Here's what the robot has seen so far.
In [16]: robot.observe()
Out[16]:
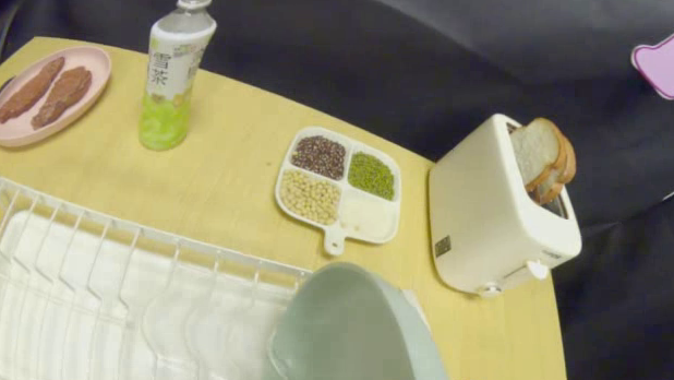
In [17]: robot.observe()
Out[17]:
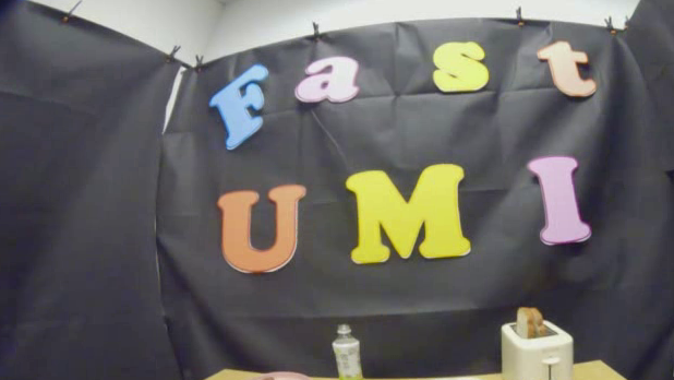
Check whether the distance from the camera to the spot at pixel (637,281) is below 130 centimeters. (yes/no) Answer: Yes
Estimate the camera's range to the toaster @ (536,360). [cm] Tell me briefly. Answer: Somewhere near 50.2 centimeters.
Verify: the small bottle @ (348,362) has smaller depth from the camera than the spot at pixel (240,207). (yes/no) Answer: Yes
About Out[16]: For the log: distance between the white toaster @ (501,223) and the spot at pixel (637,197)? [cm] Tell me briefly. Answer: Close to 62.4 centimeters.
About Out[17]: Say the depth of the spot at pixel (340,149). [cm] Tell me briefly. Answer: Roughly 113.9 centimeters from the viewpoint.
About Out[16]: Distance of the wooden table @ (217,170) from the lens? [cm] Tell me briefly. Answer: The depth is 43.1 centimeters.
